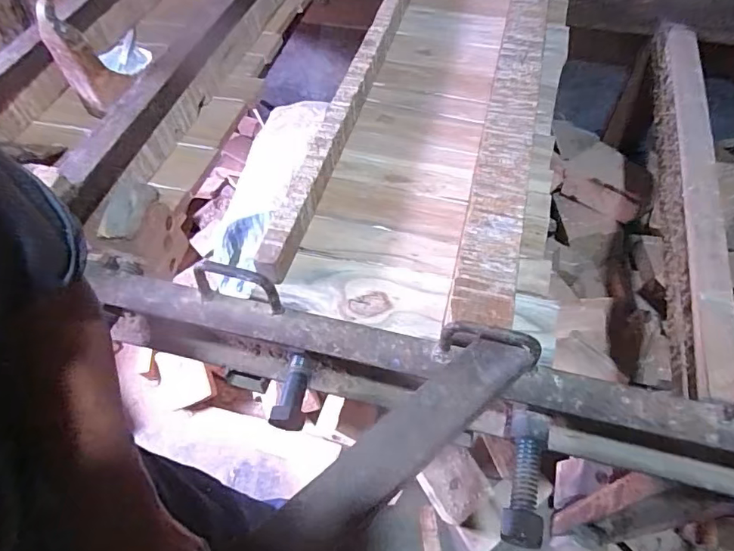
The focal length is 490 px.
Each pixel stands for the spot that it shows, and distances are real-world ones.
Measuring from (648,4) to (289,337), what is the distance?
1.221m

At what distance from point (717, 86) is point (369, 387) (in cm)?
143.0

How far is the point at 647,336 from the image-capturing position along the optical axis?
1175 mm

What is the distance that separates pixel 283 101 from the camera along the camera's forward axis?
6.137ft

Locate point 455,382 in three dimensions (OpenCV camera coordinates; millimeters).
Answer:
(96, 115, 530)

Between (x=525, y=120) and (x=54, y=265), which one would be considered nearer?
(x=54, y=265)

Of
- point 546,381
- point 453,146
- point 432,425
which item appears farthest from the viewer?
point 453,146

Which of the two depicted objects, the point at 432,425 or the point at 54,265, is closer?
the point at 54,265

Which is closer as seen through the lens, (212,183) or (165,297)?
(165,297)

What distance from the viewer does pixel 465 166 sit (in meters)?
0.866

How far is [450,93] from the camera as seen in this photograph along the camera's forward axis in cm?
100.1

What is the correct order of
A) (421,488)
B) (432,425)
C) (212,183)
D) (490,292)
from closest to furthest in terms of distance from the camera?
(432,425)
(490,292)
(421,488)
(212,183)

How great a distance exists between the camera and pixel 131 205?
740mm

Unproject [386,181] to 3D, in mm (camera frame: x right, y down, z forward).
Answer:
(35, -163, 847)

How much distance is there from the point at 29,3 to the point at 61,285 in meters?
1.859

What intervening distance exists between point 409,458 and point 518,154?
1.710 feet

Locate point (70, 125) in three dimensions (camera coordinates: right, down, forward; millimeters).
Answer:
(-588, -299, 992)

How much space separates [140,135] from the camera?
0.814 m

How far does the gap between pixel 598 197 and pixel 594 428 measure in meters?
0.925

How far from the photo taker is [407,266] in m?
0.749

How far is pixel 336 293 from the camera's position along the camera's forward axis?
28.59 inches

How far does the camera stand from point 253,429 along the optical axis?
1.324 metres

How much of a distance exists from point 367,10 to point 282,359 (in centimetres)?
121.6
